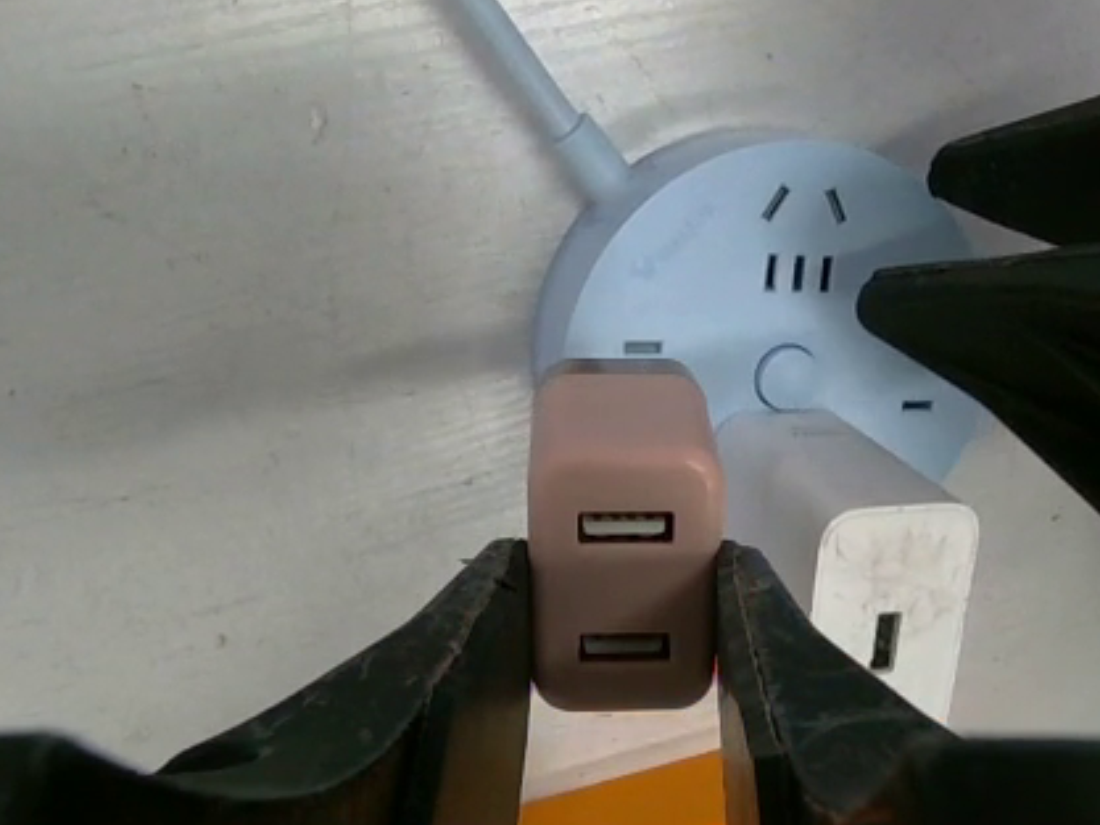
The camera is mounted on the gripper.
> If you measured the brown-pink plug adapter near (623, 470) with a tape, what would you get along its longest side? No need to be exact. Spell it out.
five centimetres
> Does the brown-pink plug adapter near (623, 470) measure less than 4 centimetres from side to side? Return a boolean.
true
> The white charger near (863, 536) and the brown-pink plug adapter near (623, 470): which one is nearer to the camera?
the brown-pink plug adapter
